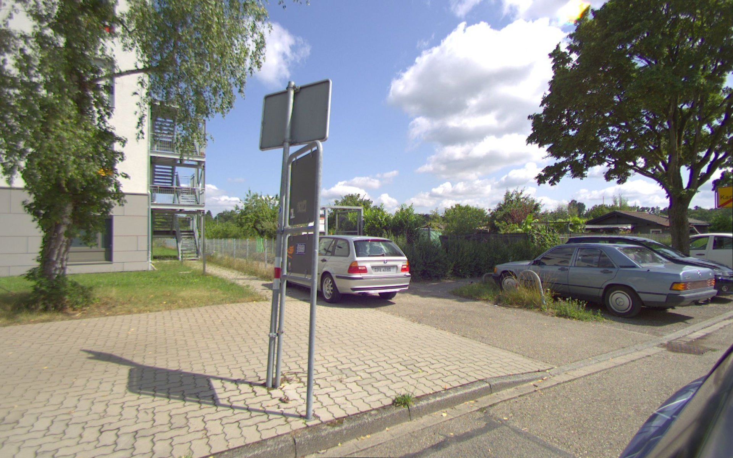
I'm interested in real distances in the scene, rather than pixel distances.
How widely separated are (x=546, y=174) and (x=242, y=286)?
38.4 ft

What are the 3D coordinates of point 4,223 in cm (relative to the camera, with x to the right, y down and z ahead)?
(-1254, -4, 1331)

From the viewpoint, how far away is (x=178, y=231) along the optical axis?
2635 centimetres

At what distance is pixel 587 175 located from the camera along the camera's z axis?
609 inches

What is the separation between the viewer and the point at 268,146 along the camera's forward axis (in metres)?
4.02

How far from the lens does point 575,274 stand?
8.18 m

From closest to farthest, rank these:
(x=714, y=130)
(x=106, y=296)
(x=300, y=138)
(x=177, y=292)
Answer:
(x=300, y=138), (x=106, y=296), (x=177, y=292), (x=714, y=130)

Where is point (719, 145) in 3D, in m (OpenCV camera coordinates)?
(11.74, -2.50, 12.43)

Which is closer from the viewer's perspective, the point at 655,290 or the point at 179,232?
the point at 655,290

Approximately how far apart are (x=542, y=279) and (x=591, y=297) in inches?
42.9

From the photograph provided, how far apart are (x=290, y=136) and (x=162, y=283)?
9055mm

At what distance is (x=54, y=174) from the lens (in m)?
5.44

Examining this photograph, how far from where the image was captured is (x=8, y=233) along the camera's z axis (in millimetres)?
13359

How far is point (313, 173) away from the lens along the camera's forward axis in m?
3.23

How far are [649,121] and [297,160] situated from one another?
1437 centimetres

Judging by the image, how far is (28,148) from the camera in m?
5.39

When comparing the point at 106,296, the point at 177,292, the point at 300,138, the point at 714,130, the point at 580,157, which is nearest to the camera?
the point at 300,138

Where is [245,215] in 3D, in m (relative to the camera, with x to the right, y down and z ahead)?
(-10.38, -0.75, 33.91)

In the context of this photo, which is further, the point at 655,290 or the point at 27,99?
the point at 655,290

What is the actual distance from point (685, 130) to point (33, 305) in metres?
17.0

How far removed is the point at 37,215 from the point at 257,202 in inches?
1105

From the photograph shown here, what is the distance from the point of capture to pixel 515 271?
954cm

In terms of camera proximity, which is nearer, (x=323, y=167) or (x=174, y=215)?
(x=323, y=167)
